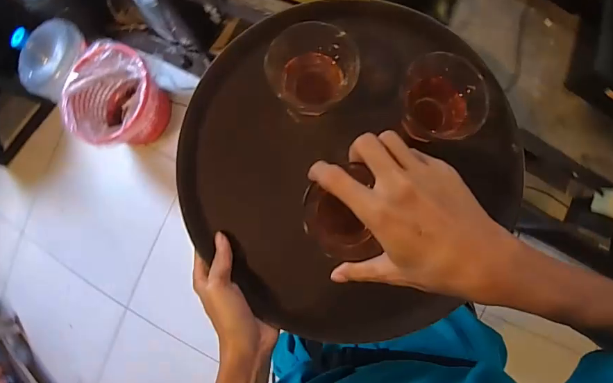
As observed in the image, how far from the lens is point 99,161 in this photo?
5.287ft

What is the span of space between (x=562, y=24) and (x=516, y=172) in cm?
37.3

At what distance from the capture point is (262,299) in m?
0.405

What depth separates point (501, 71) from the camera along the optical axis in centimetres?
57.3

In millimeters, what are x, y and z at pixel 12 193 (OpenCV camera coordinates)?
(-1332, 22, 1593)

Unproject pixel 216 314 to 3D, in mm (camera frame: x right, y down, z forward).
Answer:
(-82, 112, 372)

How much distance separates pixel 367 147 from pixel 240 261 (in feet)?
0.598

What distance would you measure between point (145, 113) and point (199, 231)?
3.284 feet

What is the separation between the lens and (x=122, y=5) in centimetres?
149.7

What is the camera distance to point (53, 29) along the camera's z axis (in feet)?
3.948

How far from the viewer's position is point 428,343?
48.7 cm

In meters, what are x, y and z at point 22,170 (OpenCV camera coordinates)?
(-1.270, -0.080, 1.593)

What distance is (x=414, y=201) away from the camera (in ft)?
0.908

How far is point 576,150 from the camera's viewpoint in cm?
56.9

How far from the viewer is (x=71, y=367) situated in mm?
1522
